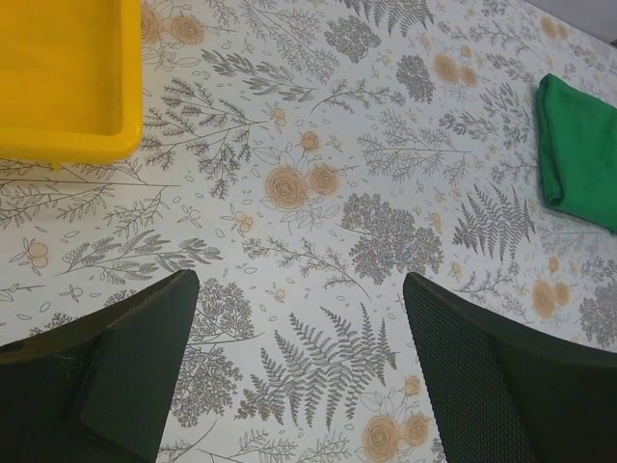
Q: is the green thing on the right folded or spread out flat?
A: it looks folded.
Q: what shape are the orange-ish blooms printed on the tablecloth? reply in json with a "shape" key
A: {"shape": "round"}
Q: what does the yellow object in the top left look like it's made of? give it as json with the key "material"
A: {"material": "plastic"}
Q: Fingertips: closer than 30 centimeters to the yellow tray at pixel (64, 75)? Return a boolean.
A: True
